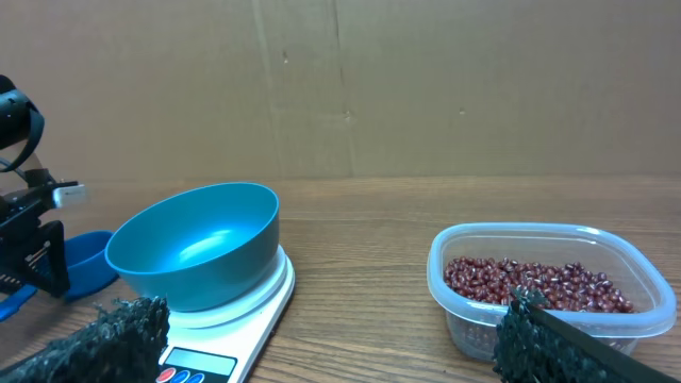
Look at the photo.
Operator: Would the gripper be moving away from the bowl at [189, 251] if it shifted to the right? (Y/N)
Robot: Y.
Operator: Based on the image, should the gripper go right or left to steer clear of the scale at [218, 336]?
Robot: Right.
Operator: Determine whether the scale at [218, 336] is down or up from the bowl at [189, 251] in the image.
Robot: Down.
